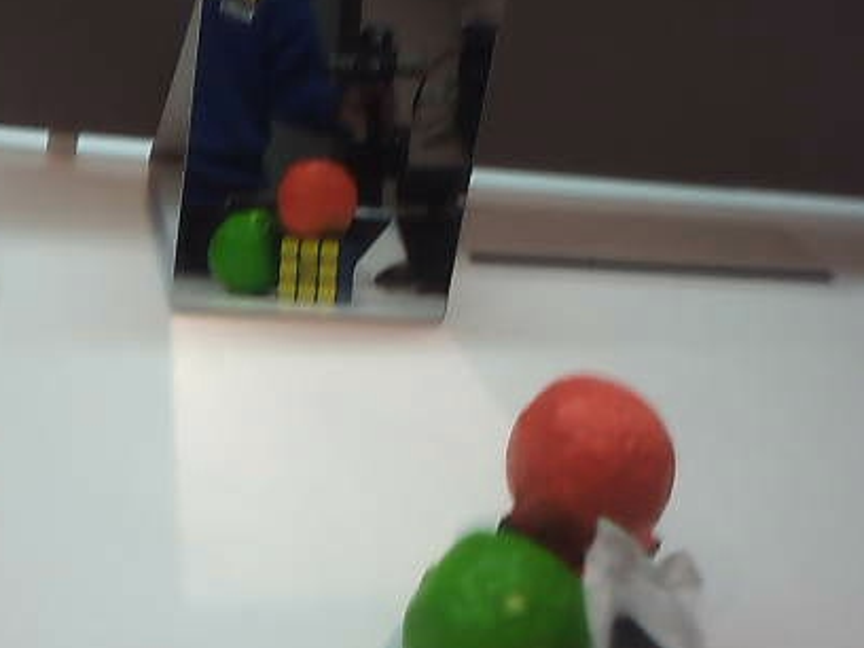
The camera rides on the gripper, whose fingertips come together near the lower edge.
The off-center distance of the apple near [496, 642] from the gripper centerline is 7.3 cm to the right.
Counting only the direction the gripper points, the apple near [496, 642] is ahead of the jaw tips by 19.2 cm.
